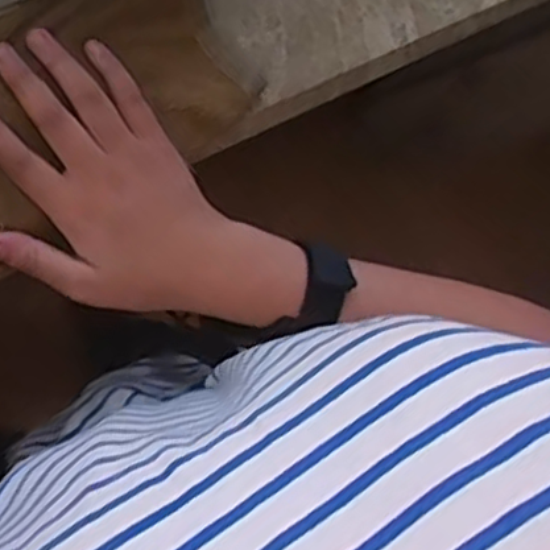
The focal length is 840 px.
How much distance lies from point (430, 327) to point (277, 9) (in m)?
0.268

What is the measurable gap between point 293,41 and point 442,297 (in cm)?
17.5

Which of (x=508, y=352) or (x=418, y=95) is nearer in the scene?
(x=508, y=352)

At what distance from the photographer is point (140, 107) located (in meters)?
0.445

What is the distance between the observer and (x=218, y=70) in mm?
479

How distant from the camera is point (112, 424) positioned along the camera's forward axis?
14.18 inches

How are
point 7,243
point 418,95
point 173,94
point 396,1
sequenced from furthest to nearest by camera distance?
point 418,95, point 396,1, point 173,94, point 7,243

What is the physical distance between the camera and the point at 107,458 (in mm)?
315

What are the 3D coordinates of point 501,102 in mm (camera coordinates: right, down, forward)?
(383, -299, 1477)

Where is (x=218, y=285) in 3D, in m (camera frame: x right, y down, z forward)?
(-0.030, 0.005, 0.445)

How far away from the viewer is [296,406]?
0.937 ft

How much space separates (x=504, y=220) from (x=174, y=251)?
1.487 meters

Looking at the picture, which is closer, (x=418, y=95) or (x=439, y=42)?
(x=439, y=42)

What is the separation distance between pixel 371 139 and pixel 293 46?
126.1cm

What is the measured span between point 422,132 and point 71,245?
1338 millimetres

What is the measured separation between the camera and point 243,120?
0.498 m

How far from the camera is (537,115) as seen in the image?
1.475m

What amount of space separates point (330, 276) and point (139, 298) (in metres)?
0.101

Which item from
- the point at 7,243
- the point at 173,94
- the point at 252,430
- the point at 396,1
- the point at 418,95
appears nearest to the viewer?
the point at 252,430

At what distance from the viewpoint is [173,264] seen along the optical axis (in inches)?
17.27

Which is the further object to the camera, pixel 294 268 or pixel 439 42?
pixel 439 42

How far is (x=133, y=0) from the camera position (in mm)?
444

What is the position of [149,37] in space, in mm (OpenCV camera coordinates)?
(-69, -131, 451)
